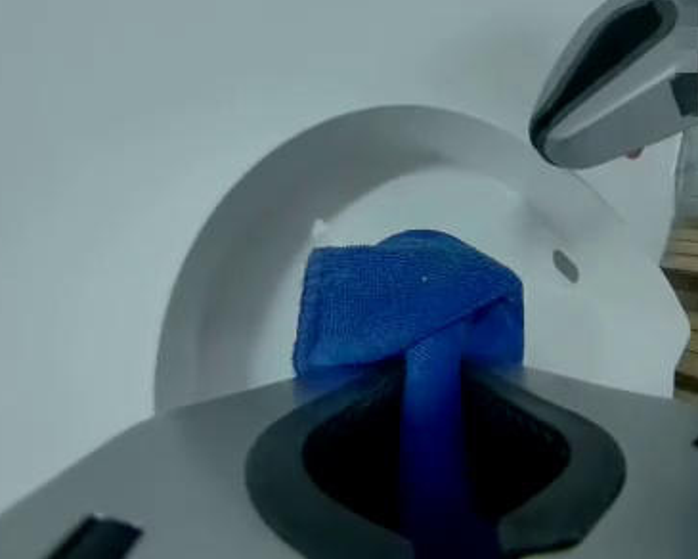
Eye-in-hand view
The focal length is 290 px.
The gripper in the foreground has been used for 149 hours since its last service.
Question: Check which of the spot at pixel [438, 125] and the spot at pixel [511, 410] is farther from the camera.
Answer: The spot at pixel [438, 125].

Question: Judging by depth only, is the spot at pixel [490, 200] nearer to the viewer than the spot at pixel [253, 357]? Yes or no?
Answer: No.

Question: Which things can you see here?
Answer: A blue cloth, a gripper, a grey robot part at upper right, and a white rounded surface with an oval hole

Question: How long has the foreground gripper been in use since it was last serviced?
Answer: 149 hours

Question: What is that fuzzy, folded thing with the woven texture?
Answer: It is a blue cloth.

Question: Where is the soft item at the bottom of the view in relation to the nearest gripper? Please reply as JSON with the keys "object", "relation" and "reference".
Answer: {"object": "cloth", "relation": "held in", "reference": "gripper"}

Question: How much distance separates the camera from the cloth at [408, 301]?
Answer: 9.9 cm.

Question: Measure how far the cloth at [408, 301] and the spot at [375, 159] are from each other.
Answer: 9.3 cm.

